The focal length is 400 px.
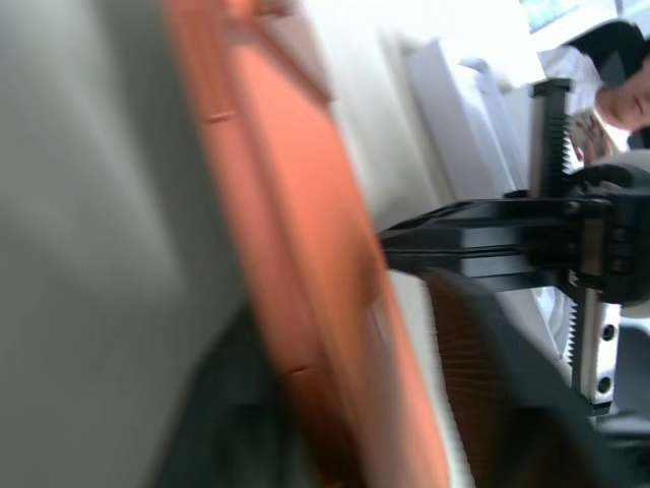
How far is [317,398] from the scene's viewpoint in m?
0.063

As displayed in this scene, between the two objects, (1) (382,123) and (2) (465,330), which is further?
(1) (382,123)

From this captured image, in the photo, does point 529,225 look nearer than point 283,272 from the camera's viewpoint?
No

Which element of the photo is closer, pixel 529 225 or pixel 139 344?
pixel 139 344

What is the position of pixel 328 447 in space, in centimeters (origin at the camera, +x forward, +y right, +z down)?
(6.3, 0.0, 3.2)

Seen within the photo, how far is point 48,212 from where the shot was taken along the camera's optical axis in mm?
71

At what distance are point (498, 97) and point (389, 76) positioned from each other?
0.149 m

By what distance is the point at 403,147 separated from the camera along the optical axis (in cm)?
19.3

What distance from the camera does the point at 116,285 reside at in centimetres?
7.4

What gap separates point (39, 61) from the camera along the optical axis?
75 millimetres

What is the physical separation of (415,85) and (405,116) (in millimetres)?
30

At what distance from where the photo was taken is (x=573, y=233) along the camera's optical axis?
14.4 centimetres

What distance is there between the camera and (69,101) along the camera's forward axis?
3.07 inches

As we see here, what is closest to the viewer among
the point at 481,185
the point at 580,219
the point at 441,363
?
the point at 441,363

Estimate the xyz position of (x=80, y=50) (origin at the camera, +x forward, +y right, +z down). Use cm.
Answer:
(8.2, -5.0, -4.0)

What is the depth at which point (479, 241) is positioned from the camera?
13.6 cm

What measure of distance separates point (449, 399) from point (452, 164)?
0.171m

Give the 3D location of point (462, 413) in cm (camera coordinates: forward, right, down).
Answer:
(7.7, 2.6, 3.2)

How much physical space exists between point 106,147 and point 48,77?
1.6cm

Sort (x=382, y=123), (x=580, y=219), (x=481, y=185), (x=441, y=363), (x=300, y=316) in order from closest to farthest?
(x=300, y=316) → (x=441, y=363) → (x=580, y=219) → (x=382, y=123) → (x=481, y=185)

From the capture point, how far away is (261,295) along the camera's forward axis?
0.065 meters

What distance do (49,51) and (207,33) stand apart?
0.035 metres

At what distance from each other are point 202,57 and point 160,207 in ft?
0.105
